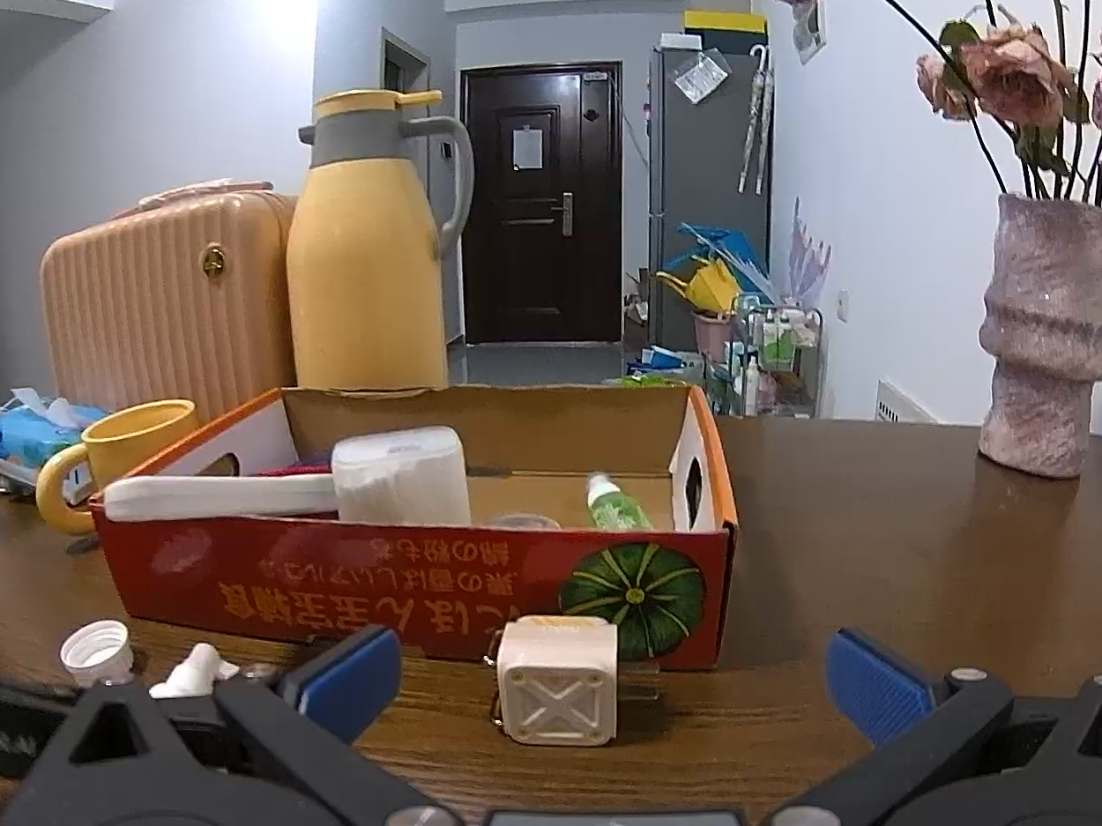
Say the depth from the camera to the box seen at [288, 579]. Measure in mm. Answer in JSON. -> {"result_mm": 267}
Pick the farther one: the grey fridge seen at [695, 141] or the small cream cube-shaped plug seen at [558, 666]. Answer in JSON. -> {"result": "grey fridge"}
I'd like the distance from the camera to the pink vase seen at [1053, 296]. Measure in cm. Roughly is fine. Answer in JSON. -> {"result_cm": 43}
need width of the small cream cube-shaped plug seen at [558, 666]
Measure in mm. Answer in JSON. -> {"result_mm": 42}
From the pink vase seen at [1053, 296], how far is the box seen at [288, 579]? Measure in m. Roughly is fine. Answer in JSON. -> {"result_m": 0.56}
